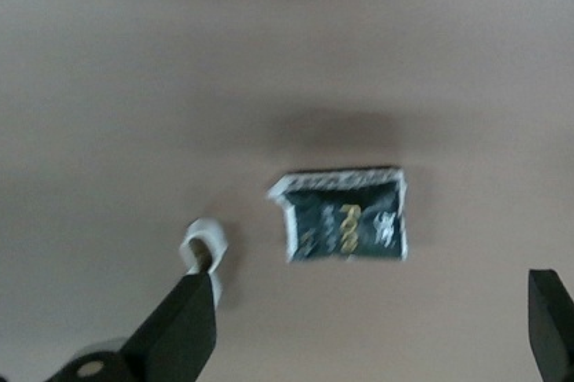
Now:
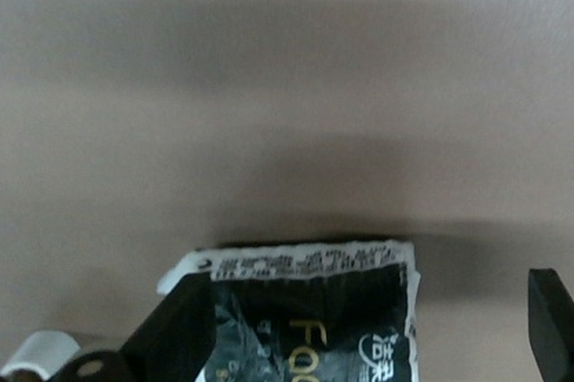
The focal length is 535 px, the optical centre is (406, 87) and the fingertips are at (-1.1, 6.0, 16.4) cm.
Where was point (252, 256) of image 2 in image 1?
[318, 177]
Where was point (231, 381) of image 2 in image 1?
[311, 238]
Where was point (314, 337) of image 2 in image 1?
[354, 213]
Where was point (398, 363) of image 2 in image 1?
[396, 227]
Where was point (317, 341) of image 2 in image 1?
[356, 215]
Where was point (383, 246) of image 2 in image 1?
[387, 171]
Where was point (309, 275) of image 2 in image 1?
[348, 187]
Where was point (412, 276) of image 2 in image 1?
[402, 186]
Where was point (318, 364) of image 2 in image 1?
[357, 226]
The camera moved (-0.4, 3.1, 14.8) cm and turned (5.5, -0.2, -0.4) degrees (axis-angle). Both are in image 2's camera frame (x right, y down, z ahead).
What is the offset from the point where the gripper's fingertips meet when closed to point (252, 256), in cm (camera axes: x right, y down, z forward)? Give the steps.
In image 1: (318, 177)
Lens distortion: small
Corrected for the turn = (318, 177) rotated by (-5.5, 0.2, 0.4) degrees = (317, 230)
Parallax in x = 317 − 252 = 65 px
Pixels from centre = 317 − 406 = -89 px
Depth = (focal length × move right − pixels from centre × move ahead) / parallax = (535 × (-0.4) − (-89) × 14.8) / 65 = (-214 − (-1317.2)) / 65 = 1103.2 / 65 = 17.0 cm
Right of the camera = (x − centre x) × depth / focal length = (252 − 406) × 17.0 / 535 = -4.9 cm
Down from the camera = (y − centre y) × depth / focal length = (256 − 87) × 17.0 / 535 = 5.4 cm
From the fingertips = (right, down, depth) − fingertips = (-4.9, 5.4, 17.0) − (-1.1, 6.0, 16.4) = (-3.8, -0.6, 0.6) cm
Is that point where the fingertips would close? maybe
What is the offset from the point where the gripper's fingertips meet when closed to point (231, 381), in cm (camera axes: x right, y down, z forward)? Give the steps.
In image 1: (311, 238)
Lens distortion: small
Corrected for the turn = (311, 238) rotated by (-5.5, 0.2, 0.4) degrees = (309, 294)
Parallax in y = 294 − 381 = -87 px
Pixels from centre = 294 − 87 = 207 px
Depth = (focal length × move down − pixels from centre × move ahead) / parallax = (535 × 3.1 − 207 × 14.8) / (-87) = (1658.5 − 3063.6) / (-87) = -1405.1 / (-87) = 16.2 cm
Right of the camera ≈ -5.3 cm
Down from the camera ≈ 9.1 cm
From the fingertips = (right, down, depth) − fingertips = (-5.3, 9.1, 16.2) − (-1.1, 6.0, 16.4) = (-4.2, 3.1, -0.2) cm
Is that point where the fingertips would close? no
